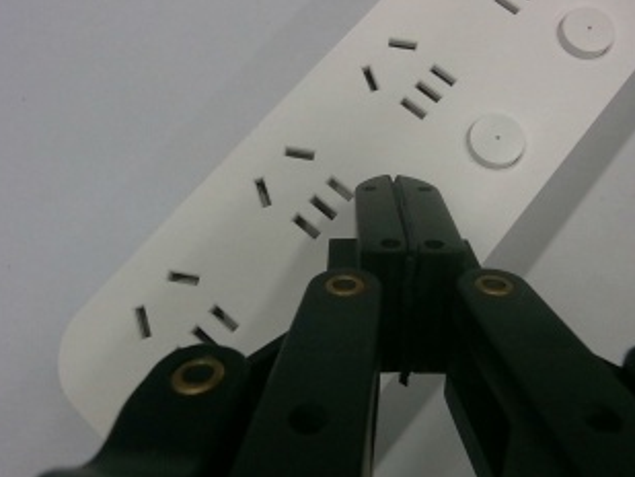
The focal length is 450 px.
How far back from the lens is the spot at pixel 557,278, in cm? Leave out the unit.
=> 13.1
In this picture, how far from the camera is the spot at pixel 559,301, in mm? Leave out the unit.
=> 129
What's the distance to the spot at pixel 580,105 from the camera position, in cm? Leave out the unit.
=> 11.2
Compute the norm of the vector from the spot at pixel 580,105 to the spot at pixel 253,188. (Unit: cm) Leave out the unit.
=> 8.9
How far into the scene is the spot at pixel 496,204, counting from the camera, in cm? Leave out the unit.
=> 10.8
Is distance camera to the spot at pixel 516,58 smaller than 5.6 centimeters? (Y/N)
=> N
